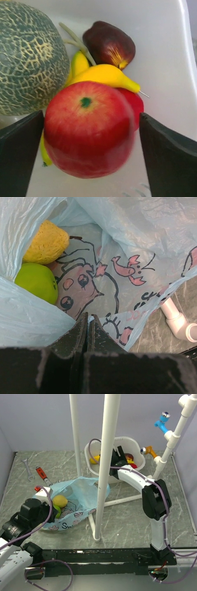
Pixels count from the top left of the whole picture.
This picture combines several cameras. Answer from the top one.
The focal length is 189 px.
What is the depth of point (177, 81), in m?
0.26
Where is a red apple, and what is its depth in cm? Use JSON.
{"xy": [88, 134], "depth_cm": 12.3}
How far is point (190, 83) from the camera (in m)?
0.24
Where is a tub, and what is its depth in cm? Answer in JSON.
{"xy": [170, 58], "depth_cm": 26.2}
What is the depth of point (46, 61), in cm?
16.7
